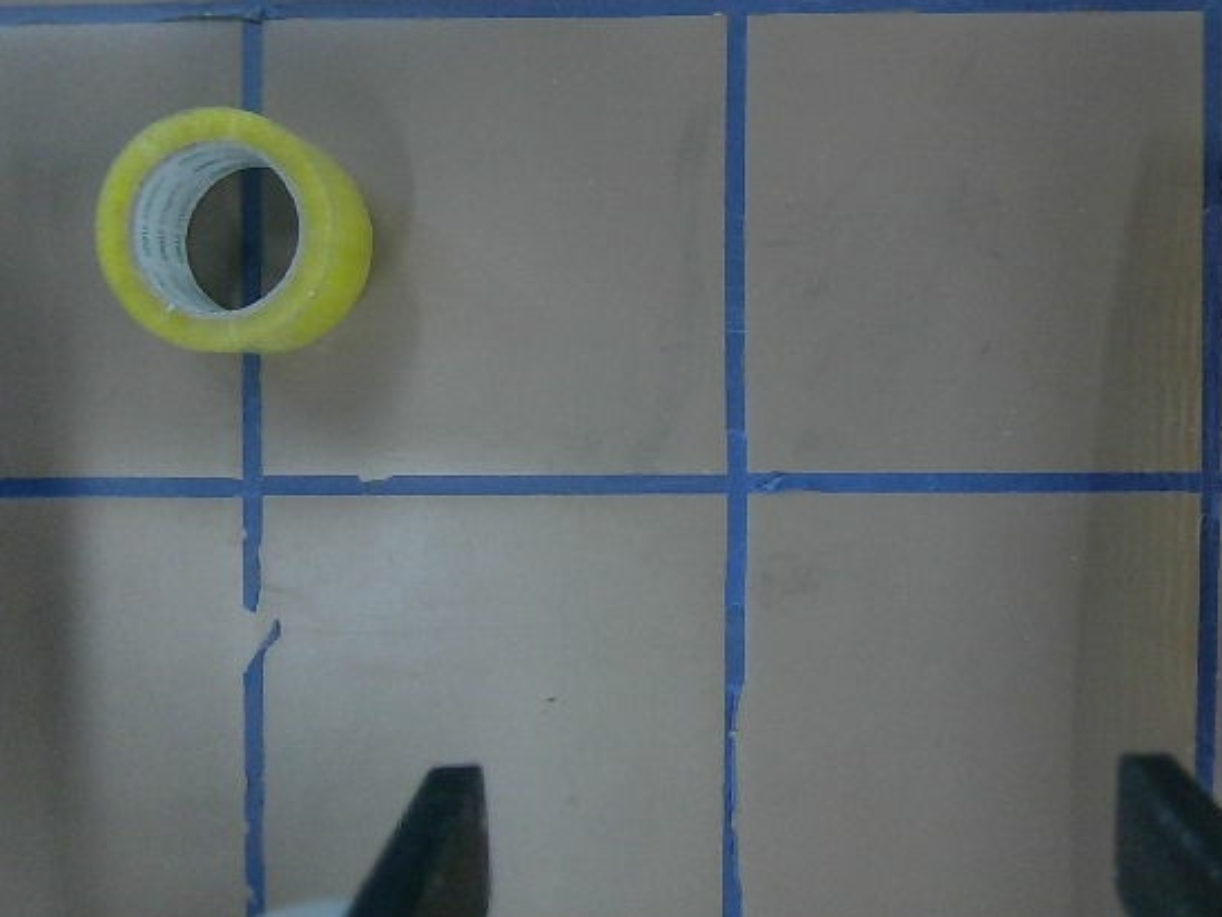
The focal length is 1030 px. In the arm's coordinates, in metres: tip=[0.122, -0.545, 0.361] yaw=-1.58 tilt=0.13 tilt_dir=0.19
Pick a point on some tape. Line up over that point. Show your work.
Tape: pixel (186, 152)
Going straight down, the gripper lands at: (764, 547)
Error right in the picture: about -0.263 m
Error up in the picture: about 0.190 m
Picture right, in the arm's axes = (cos(yaw), sin(yaw)) = (cos(-1.58), sin(-1.58)) = (-0.009, -1.000)
Picture up, in the arm's axes = (-sin(yaw), cos(yaw)) = (1.000, -0.009)
Move = error right * picture right + error up * picture up = -0.263 * (-0.009, -1.000) + 0.190 * (1.000, -0.009) = (0.192, 0.261) m
Target = tip + move = (0.122, -0.545) + (0.192, 0.261) = (0.314, -0.284) m
Length of the move = sqrt(0.192^2 + 0.261^2) = 0.324 m
Lined up to begin with (within 0.02 m)? 0.324 >= 0.02, so no
